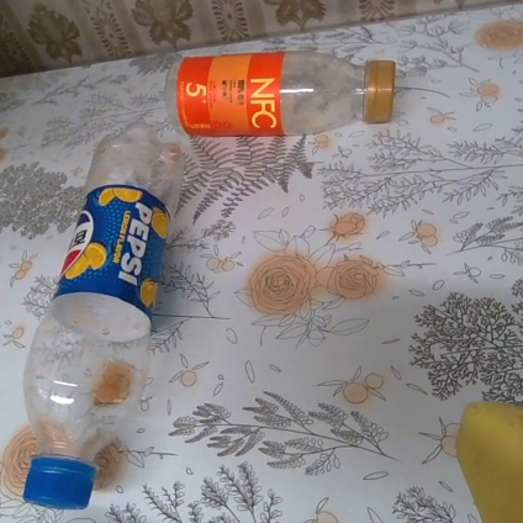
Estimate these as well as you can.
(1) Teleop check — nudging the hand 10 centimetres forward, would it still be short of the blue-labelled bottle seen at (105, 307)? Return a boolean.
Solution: true
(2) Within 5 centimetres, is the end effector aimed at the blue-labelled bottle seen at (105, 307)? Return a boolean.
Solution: false
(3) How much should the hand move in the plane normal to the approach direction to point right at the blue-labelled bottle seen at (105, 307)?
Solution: left 2.2 inches; down 2.5 inches
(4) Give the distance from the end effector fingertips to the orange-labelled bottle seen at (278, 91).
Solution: 10.7 inches
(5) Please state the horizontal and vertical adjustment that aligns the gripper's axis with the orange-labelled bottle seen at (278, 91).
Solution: right 1.8 inches; up 1.1 inches
